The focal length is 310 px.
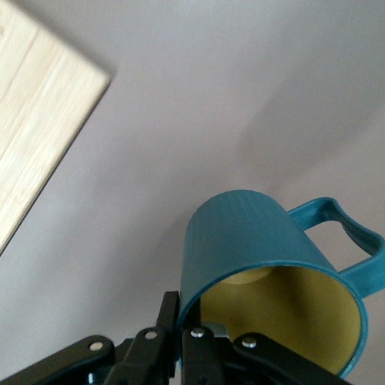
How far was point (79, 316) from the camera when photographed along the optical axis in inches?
14.69

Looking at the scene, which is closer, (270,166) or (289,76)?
(289,76)

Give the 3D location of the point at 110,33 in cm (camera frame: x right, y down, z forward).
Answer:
(-7.0, -13.5, 26.6)

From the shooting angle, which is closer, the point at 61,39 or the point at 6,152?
the point at 61,39

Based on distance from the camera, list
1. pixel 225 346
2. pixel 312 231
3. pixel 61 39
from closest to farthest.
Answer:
1. pixel 225 346
2. pixel 61 39
3. pixel 312 231

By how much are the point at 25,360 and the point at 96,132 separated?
0.312 metres

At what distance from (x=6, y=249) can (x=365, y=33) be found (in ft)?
1.344

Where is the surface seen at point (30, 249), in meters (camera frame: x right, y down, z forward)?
(-0.173, 0.062, 0.337)

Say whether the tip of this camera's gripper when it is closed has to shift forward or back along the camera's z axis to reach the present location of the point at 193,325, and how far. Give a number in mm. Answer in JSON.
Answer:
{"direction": "back", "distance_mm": 36}

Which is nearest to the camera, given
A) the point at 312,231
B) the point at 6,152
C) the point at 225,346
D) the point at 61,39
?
the point at 225,346

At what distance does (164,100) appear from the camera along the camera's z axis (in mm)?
287

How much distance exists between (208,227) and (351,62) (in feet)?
0.723

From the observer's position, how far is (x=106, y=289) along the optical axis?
0.359 m

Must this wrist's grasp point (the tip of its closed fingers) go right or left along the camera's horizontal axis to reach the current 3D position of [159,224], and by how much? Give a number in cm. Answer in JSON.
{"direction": "left", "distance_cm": 2.9}

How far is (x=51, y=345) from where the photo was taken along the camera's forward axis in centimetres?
38.9

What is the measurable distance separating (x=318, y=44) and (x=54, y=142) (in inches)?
9.88

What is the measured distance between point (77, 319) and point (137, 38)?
0.318 m

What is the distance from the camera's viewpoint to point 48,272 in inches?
13.74

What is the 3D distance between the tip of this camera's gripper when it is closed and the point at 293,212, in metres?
0.096

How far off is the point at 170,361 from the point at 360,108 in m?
0.278

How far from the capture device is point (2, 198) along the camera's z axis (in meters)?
0.299

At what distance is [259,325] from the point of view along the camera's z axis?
18.7 cm

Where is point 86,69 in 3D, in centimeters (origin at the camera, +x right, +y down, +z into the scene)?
(-8.8, -10.3, 26.1)

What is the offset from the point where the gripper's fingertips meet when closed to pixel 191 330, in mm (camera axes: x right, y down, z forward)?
(5, -7, -45)

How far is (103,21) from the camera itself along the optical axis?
26.3 centimetres

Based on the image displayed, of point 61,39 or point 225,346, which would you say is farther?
point 61,39

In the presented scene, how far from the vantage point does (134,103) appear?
287mm
